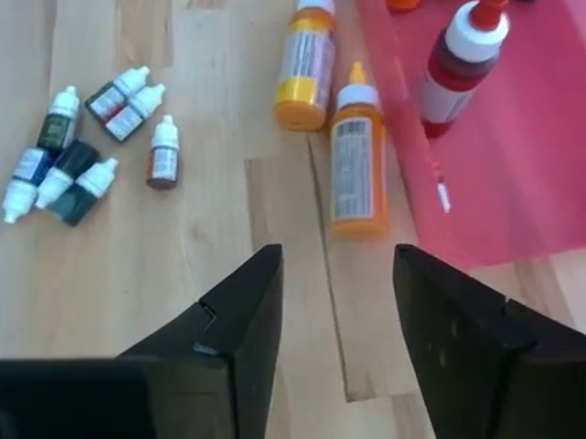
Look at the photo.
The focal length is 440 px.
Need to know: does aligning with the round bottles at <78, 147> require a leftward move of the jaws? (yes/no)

Yes

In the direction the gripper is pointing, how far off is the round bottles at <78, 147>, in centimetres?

Around 17.0 cm to go.

